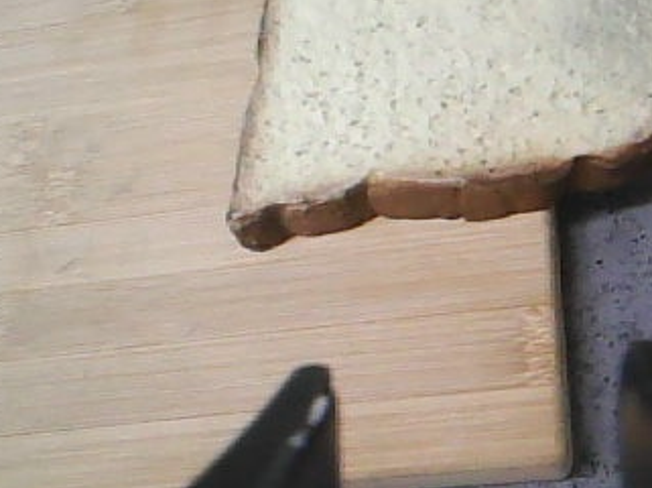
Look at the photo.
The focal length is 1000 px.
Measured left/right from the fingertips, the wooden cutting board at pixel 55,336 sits 12 cm to the left.
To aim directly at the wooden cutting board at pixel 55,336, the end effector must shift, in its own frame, down.
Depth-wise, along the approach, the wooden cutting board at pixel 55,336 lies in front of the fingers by 16 cm.
